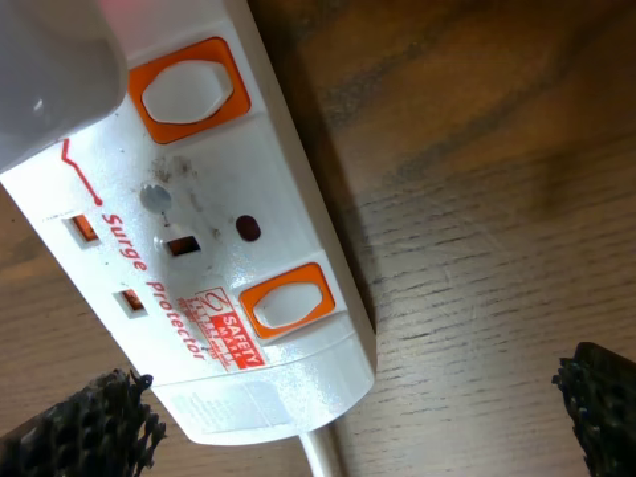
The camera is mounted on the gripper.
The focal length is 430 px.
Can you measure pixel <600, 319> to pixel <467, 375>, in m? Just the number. 0.045
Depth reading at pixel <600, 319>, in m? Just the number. 0.124
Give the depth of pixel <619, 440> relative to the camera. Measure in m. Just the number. 0.070
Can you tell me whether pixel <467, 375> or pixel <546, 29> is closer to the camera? pixel <546, 29>
